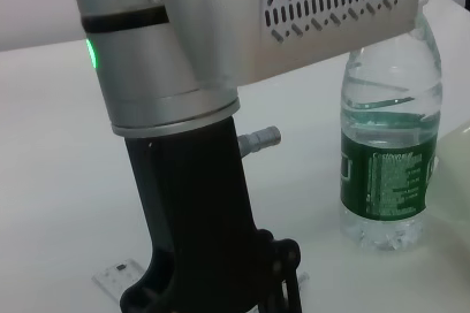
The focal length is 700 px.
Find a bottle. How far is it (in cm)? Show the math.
Location: (393, 81)
Opposite edges: (342, 105), (440, 105)
Apparent size = 440 - 342 = 98 px
Actual size ~ 5.7 cm
Depth = focal length * actual size / apparent size = 700 * 5.7 / 98 = 40.7 cm
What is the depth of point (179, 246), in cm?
28.4
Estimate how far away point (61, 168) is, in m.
0.564
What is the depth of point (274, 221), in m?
0.494
